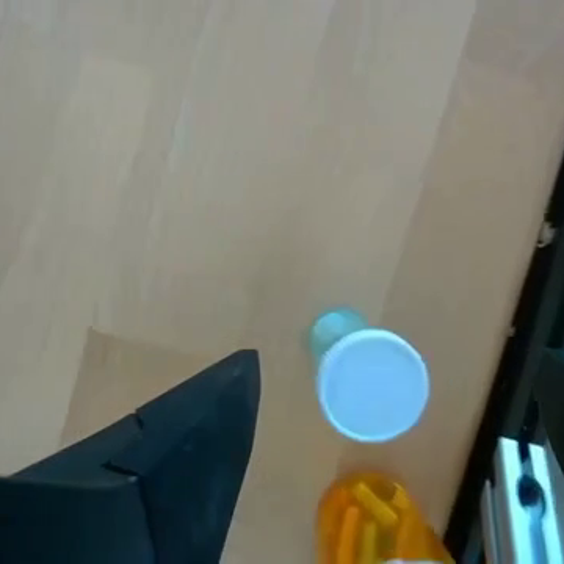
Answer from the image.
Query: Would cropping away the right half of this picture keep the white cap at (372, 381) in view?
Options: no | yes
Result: no
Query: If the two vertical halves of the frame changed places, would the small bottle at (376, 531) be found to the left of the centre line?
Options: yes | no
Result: yes
